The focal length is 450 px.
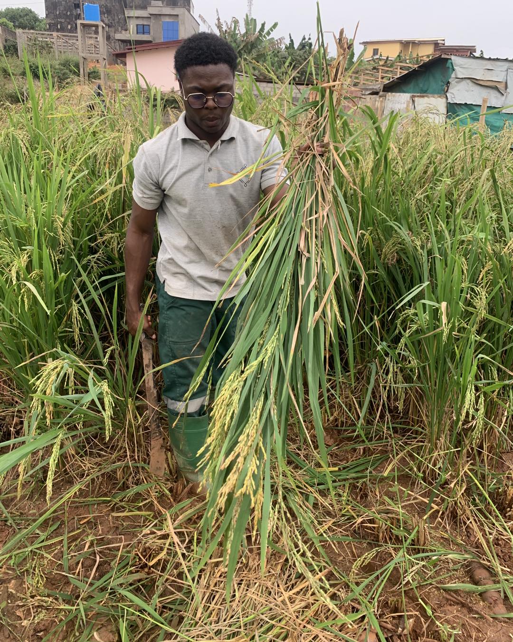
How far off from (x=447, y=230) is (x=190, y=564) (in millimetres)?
1523

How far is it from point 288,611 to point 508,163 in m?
2.22

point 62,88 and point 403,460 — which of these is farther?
point 62,88

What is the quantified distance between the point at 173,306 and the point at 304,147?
0.78 metres

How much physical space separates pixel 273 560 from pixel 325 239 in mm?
1037

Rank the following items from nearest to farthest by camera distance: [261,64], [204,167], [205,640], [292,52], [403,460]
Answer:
[205,640] < [204,167] < [403,460] < [261,64] < [292,52]

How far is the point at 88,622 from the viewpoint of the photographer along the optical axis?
1340 mm

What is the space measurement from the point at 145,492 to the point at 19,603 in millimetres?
508

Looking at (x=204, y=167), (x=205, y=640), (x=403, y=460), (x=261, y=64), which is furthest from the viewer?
(x=261, y=64)

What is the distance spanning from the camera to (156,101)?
2.66 metres

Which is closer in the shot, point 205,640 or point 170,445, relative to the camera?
point 205,640

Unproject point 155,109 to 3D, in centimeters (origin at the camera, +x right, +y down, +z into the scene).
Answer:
(-55, -115, 245)

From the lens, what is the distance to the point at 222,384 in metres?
1.25

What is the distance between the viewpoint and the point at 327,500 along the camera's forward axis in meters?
1.67

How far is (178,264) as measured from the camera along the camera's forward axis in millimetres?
1648

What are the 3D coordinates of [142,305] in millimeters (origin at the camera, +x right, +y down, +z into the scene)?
(-510, -68, 2025)

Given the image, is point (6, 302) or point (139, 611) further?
point (6, 302)

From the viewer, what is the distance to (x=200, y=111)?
1.44 m

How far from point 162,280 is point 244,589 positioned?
107 centimetres

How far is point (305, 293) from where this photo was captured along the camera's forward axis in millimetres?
1070

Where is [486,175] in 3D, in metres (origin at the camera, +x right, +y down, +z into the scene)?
(1.01, -0.64, 1.98)

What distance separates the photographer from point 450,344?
150 centimetres

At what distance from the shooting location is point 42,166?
7.30ft
